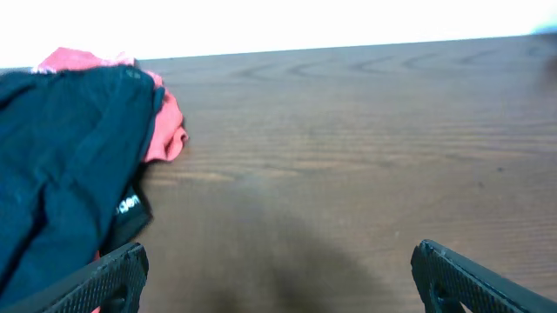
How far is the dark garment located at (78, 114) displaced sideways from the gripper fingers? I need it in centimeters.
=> 21.7 cm left
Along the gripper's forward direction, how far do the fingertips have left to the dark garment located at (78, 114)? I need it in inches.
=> 8.6 in
